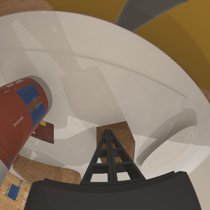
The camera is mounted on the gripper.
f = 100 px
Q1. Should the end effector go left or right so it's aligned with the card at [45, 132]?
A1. Left

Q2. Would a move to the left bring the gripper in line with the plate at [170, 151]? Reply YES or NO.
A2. NO

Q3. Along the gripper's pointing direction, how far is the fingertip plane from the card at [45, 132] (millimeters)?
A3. 24 mm

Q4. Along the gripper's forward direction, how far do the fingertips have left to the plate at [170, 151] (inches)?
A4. 1.0 in

